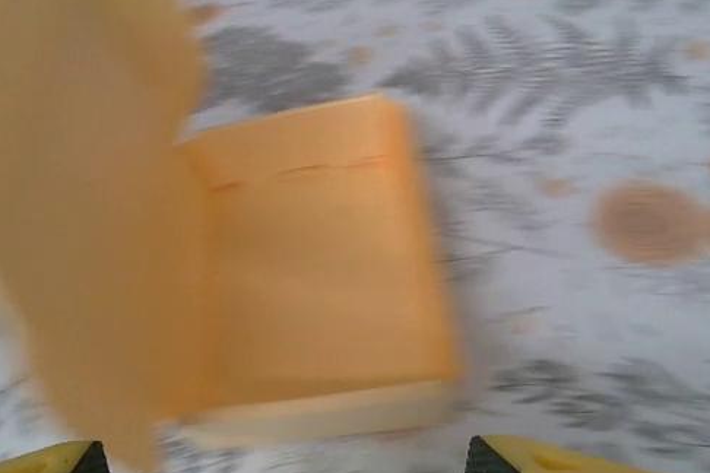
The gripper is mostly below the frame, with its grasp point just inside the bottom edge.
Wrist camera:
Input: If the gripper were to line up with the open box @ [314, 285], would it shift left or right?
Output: Right
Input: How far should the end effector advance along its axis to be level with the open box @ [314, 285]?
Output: About 17.1 cm
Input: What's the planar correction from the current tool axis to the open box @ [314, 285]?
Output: Right 1.6 cm / down 6.0 cm
